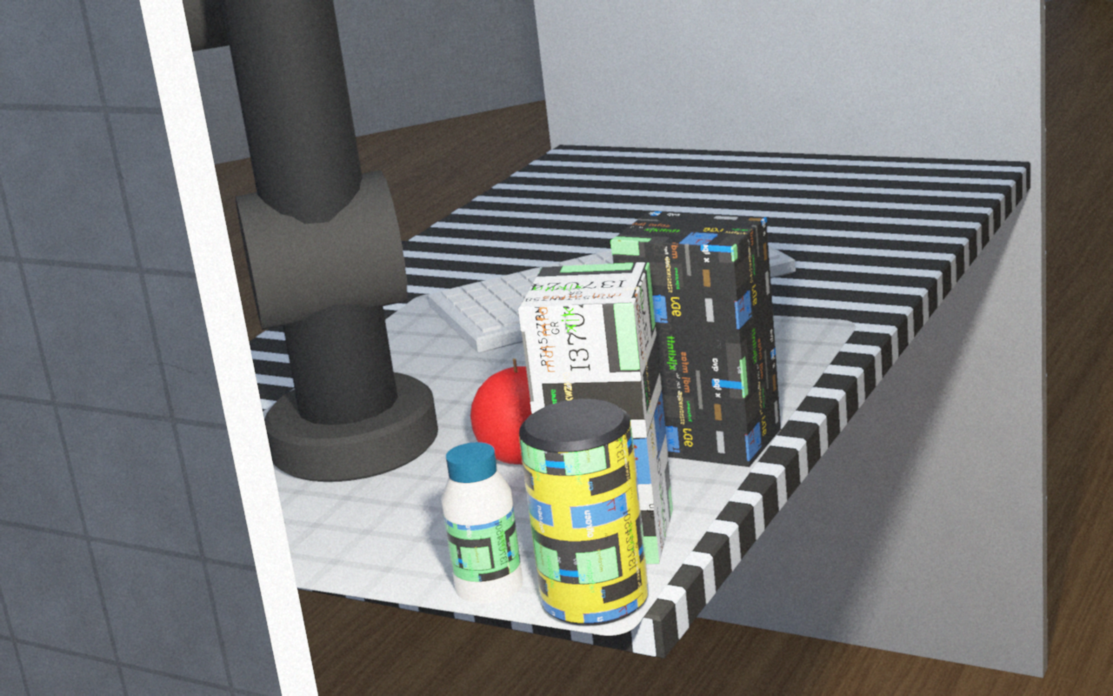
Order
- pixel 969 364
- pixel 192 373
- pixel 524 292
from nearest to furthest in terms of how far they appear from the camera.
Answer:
pixel 192 373, pixel 524 292, pixel 969 364

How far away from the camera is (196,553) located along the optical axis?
0.668m

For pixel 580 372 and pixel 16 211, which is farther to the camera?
pixel 580 372

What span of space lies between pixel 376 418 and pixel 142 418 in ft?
1.963

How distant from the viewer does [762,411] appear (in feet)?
3.932

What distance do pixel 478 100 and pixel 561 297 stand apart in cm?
366.1

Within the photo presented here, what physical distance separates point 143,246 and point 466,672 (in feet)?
5.126

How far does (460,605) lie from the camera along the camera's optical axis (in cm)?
106.0

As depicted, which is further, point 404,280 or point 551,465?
point 404,280

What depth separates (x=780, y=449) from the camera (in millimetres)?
1209

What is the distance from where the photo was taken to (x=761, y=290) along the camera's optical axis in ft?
3.862

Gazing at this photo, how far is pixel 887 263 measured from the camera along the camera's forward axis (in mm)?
1522

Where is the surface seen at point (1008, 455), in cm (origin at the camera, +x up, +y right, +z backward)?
(-11.8, 49.5, -188.3)

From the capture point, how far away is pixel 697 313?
115.7cm

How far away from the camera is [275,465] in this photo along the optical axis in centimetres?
126.7

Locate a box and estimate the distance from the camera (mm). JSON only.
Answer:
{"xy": [710, 331], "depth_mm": 1158}

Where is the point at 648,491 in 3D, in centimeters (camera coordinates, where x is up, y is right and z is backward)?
(-8.8, 5.7, -106.0)

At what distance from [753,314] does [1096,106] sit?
3143mm
